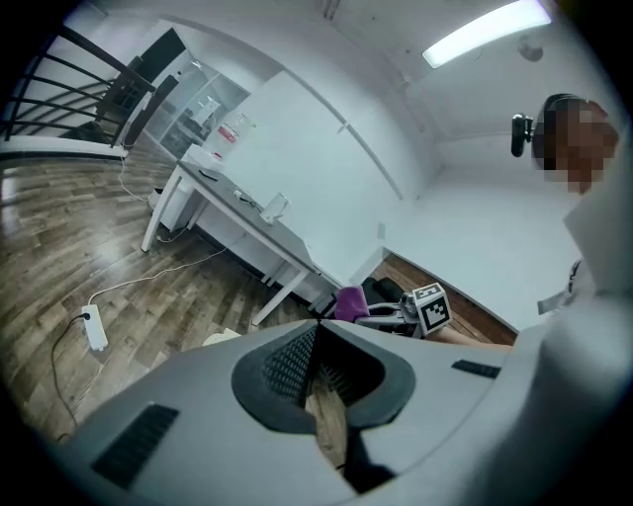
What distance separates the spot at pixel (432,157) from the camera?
1.762 m, roughly.

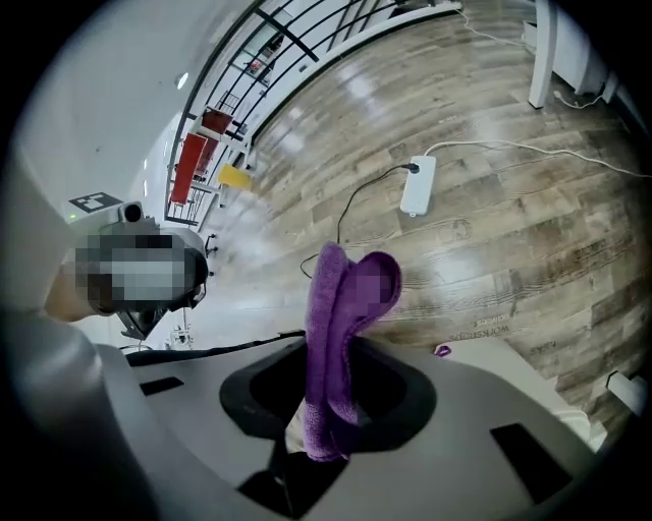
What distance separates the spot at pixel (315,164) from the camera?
0.820 m, roughly.

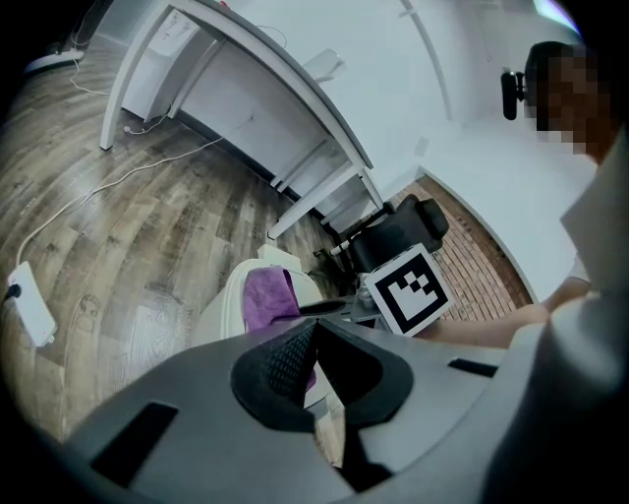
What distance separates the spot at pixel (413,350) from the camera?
0.054 m, roughly.

